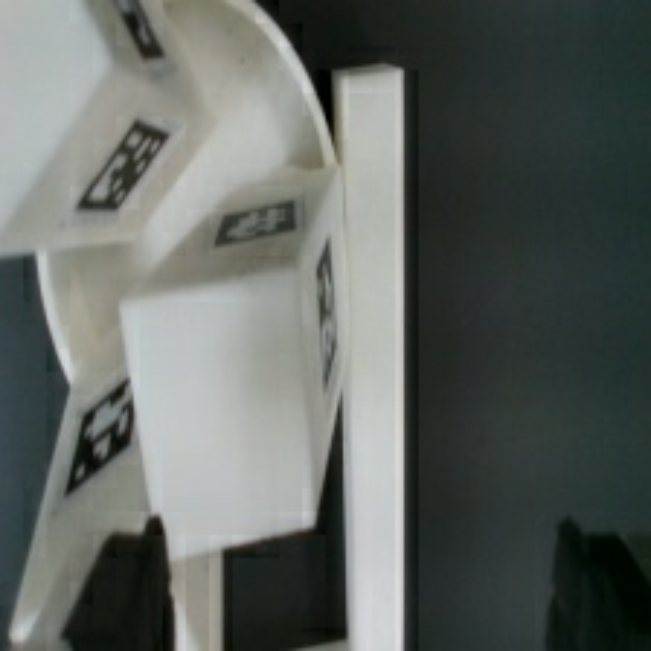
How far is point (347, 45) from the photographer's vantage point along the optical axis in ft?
0.576

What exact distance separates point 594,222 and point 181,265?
0.582 feet

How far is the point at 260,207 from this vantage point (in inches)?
5.29

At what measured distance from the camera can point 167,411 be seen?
3.77 inches

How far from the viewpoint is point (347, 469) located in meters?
0.190

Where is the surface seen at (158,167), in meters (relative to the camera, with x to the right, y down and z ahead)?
(-0.049, -0.025, 0.132)

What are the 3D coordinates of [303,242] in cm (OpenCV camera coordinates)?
(-0.6, -1.0, 10.2)

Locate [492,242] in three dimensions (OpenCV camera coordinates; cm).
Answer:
(7.0, -1.9, 19.7)

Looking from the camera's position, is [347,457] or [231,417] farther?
[347,457]

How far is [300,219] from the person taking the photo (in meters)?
0.116

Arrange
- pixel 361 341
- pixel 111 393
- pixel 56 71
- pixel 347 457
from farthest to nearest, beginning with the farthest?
pixel 347 457 > pixel 361 341 > pixel 111 393 > pixel 56 71

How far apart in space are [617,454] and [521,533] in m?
0.051

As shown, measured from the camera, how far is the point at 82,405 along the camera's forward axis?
0.141m

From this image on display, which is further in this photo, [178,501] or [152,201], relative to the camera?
[152,201]

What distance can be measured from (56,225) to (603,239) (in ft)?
0.678

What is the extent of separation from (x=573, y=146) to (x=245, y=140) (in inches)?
5.34

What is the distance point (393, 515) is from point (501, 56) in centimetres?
11.1

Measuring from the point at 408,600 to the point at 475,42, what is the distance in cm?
14.7

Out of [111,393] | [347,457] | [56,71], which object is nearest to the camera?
[56,71]

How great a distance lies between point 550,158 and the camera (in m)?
0.193

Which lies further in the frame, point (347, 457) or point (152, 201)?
point (347, 457)

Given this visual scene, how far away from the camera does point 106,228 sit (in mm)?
130

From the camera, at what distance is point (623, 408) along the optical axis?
0.220 metres
